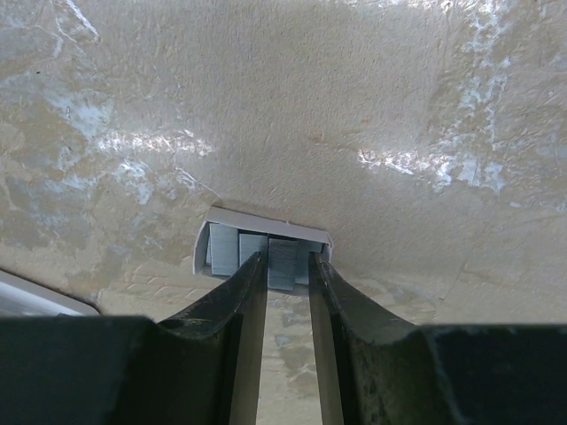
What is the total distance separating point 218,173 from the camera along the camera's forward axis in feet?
0.490

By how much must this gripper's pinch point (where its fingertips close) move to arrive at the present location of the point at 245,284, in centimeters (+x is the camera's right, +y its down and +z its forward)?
(-1.2, 0.2, -4.6)

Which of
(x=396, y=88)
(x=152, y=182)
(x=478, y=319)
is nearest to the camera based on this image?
(x=396, y=88)

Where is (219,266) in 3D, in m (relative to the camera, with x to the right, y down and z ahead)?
(-0.032, 0.022, 0.156)

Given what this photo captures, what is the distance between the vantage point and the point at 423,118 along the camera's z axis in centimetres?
13.4

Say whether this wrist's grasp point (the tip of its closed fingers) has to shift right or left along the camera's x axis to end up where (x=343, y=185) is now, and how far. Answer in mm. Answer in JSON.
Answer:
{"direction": "right", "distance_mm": 24}

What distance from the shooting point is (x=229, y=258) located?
15.4 centimetres

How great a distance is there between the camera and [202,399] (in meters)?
0.057

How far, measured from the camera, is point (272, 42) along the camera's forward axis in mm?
125

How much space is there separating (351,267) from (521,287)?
0.084 metres

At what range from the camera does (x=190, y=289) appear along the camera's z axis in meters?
0.179

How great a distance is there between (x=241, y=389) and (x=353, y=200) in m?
0.095

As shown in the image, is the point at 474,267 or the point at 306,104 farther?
the point at 474,267

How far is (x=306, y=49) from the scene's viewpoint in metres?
0.125

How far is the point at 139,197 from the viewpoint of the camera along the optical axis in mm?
157

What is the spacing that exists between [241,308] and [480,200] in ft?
0.383

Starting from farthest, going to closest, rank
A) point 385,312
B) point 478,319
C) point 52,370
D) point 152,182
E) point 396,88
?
point 478,319 > point 152,182 > point 396,88 > point 385,312 > point 52,370

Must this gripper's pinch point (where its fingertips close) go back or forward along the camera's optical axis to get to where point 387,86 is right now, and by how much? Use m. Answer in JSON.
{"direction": "back", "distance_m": 0.020}

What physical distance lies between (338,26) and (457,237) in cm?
10.3

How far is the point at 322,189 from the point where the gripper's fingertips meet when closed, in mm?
34

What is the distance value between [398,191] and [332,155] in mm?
33

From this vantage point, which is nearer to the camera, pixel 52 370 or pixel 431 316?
pixel 52 370

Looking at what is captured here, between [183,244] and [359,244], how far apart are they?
0.273 feet

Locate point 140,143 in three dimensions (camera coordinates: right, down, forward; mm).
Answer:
(-63, -31, 145)

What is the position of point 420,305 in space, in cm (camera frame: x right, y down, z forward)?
(6.6, 4.4, 17.6)

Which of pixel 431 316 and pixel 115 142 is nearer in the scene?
pixel 115 142

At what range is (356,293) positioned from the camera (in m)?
0.096
